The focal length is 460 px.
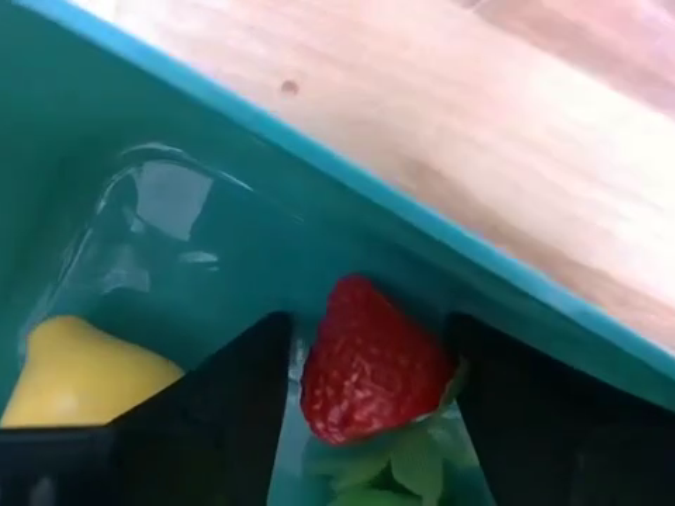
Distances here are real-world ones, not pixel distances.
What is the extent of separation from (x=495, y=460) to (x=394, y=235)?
47 millimetres

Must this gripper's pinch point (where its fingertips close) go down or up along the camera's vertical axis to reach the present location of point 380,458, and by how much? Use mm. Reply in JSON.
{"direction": "down", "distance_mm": 25}

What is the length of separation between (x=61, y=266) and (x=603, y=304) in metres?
0.128

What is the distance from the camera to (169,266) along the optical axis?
0.105 m

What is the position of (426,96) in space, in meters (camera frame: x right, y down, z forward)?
(0.019, -0.034, 0.099)

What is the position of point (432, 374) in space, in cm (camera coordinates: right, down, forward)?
(1.9, 2.4, 9.0)

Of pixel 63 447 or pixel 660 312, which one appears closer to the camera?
pixel 63 447

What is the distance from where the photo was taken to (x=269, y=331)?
9.4cm

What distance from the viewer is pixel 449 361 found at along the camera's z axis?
96mm

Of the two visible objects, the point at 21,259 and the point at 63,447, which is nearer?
the point at 63,447

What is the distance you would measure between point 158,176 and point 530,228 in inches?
3.35

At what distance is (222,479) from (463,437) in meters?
0.066

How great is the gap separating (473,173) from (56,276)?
0.326 ft

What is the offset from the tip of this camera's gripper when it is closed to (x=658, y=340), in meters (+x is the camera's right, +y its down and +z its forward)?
(0.069, 0.001, 0.000)

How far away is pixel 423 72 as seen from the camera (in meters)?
0.098

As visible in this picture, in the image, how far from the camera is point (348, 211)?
0.096m

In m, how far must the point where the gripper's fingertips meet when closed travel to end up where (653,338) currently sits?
0.068

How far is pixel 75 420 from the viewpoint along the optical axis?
8.0 cm

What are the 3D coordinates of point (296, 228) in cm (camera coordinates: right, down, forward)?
(-0.9, -0.6, 10.2)

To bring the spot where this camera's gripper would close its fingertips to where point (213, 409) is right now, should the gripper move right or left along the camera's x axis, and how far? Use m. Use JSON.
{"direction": "left", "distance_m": 0.025}

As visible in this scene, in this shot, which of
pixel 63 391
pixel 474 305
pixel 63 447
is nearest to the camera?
pixel 63 447

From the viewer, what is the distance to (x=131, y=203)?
102 millimetres

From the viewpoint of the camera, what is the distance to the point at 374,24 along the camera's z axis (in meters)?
0.096

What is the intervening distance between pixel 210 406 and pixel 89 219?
0.208 feet

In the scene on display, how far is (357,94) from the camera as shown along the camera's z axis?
0.099 metres

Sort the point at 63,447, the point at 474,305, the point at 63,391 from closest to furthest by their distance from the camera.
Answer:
1. the point at 63,447
2. the point at 63,391
3. the point at 474,305
